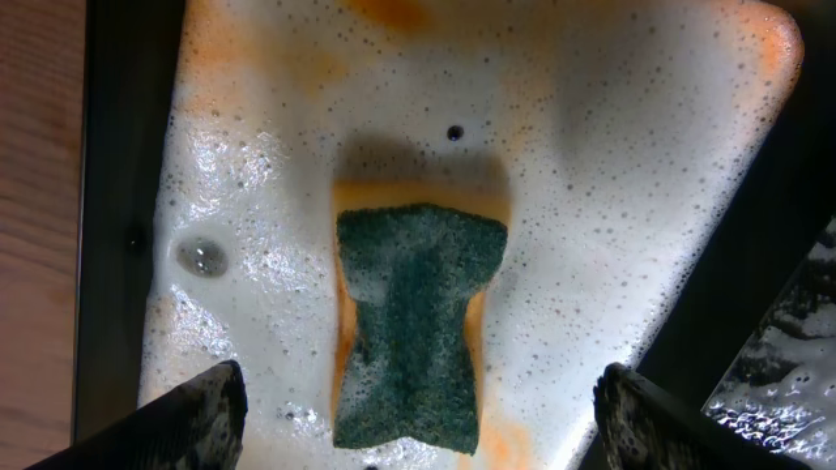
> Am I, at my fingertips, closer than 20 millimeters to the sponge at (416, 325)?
No.
